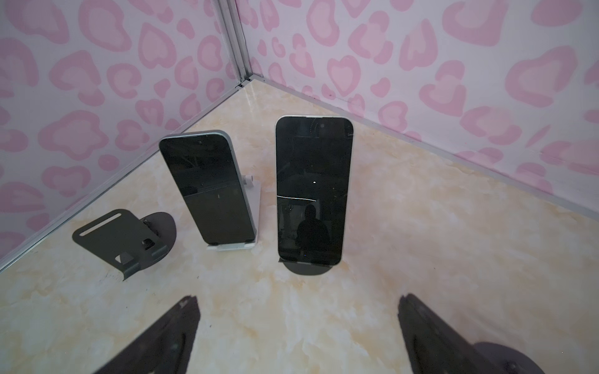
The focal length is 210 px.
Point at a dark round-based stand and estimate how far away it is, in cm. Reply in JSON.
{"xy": [506, 357], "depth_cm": 21.2}
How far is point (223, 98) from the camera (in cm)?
56.6
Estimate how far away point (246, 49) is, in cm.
53.3
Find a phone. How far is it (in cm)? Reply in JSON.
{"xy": [198, 155], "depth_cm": 21.2}
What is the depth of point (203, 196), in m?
0.24
